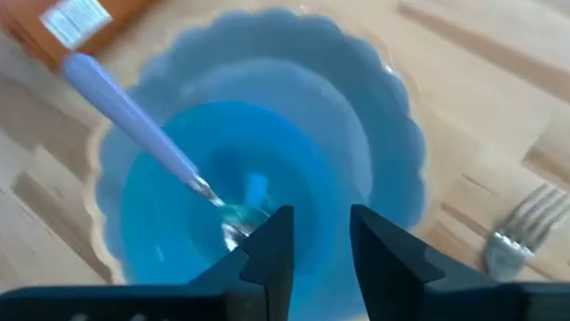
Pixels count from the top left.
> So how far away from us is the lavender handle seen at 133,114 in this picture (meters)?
0.176 m
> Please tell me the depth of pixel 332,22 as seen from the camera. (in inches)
8.7 in
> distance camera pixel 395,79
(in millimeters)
214 mm
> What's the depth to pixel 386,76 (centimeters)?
21.0 cm
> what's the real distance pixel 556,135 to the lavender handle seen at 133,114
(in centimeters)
25.0 cm
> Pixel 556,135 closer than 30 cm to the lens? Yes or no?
yes
